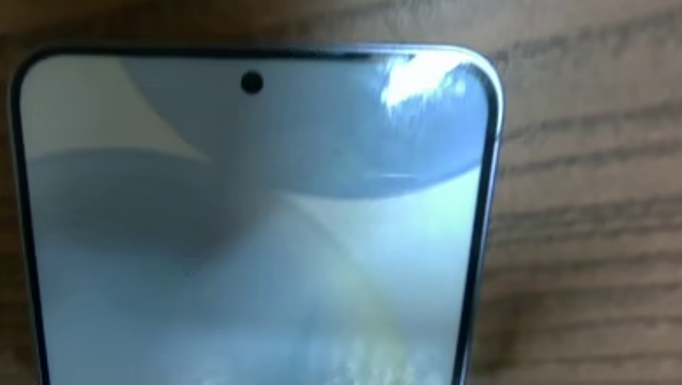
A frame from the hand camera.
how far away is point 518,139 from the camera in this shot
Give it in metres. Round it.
0.10
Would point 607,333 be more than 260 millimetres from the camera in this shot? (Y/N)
N
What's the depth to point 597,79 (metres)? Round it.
0.10
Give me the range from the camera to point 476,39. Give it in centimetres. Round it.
10
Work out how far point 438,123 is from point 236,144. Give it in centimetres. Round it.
3
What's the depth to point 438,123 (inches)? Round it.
4
